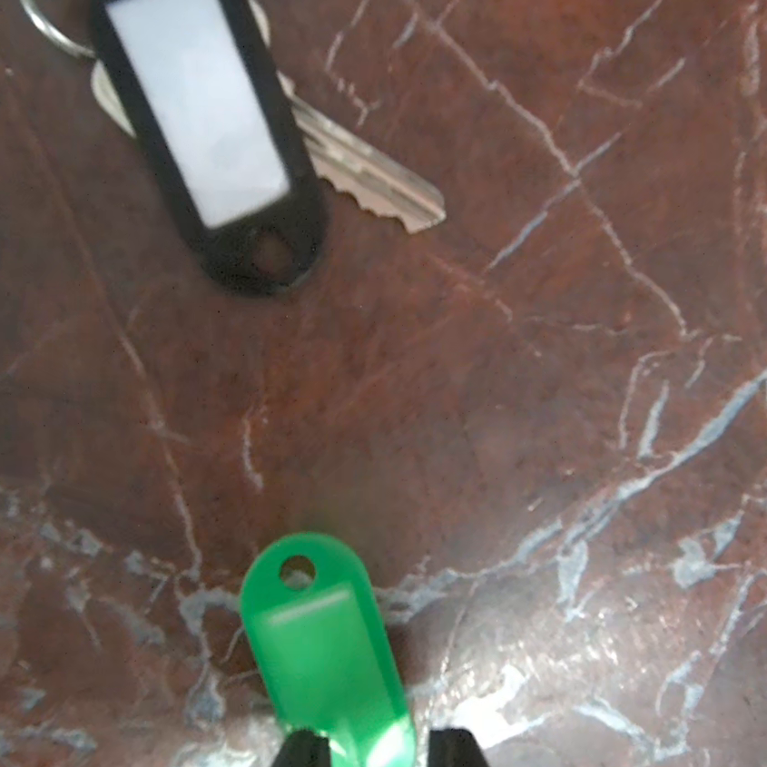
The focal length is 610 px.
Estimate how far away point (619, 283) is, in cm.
10.3
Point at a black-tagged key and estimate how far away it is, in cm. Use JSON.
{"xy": [208, 100], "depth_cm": 8.7}
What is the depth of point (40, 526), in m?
0.098
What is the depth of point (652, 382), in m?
0.106
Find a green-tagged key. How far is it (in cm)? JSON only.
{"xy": [321, 647], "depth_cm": 10.4}
